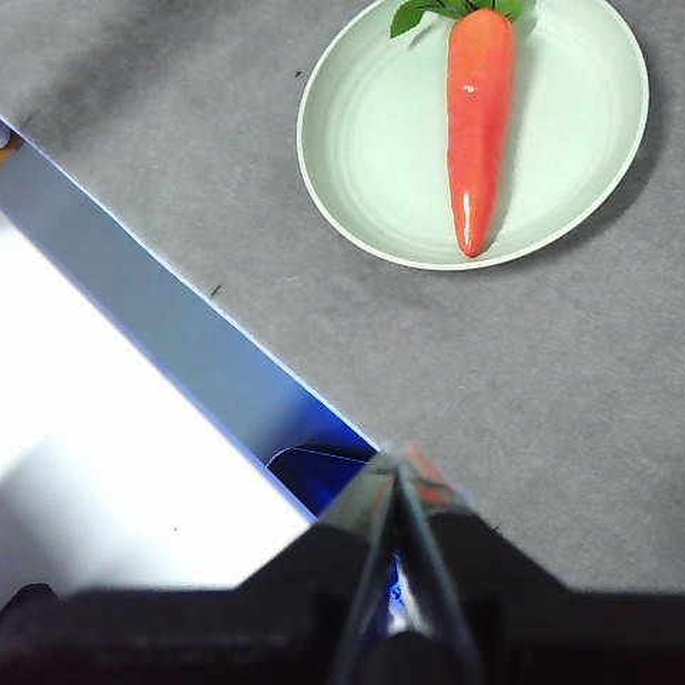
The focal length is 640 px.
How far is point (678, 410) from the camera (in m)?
0.316
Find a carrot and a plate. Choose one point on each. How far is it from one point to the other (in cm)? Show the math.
Carrot: at (483, 43), depth ~ 35.5 cm
Plate: at (373, 114), depth ~ 40.6 cm
Gap across the image ~ 6.6 cm
Depth gap = 40.6 - 35.5 = 5.1 cm
Distance = sqrt(gap across the image**2 + depth gap**2) = sqrt(6.6**2 + 5.1**2) = 8.3 cm
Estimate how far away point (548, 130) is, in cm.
37.2
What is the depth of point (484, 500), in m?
0.325
